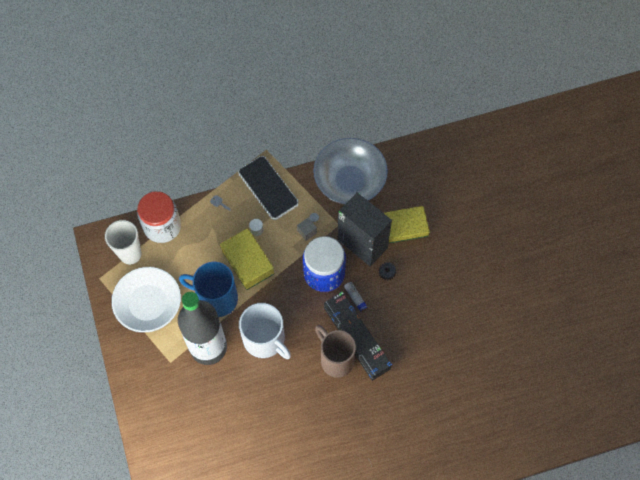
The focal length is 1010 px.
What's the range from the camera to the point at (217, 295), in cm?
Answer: 211 centimetres.
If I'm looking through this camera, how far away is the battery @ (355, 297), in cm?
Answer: 209 centimetres.
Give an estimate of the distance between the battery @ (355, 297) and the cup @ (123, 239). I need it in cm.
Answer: 50 centimetres.
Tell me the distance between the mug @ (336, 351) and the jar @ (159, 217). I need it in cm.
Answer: 45 centimetres.
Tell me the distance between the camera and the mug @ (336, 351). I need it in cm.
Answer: 206 centimetres.
